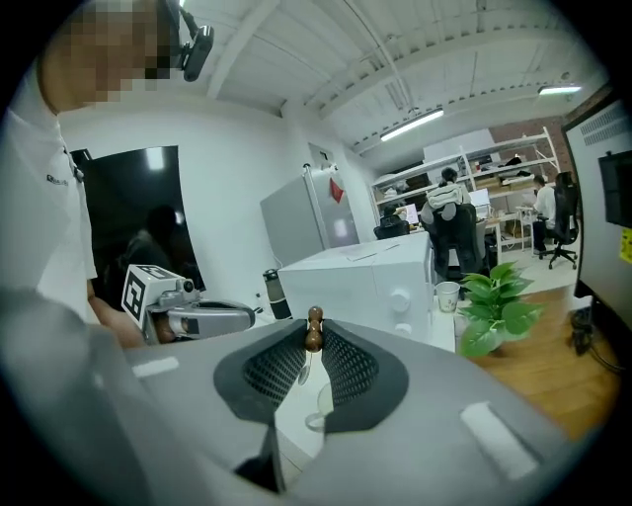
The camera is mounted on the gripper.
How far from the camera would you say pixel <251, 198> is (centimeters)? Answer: 116.9 cm.
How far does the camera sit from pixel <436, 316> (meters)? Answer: 0.369 m.
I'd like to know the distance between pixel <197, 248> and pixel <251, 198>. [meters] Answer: 0.589 m.
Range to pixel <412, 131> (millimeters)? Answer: 2512 mm.
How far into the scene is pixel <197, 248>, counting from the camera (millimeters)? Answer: 846 mm.
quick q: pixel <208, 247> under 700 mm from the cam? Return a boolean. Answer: False
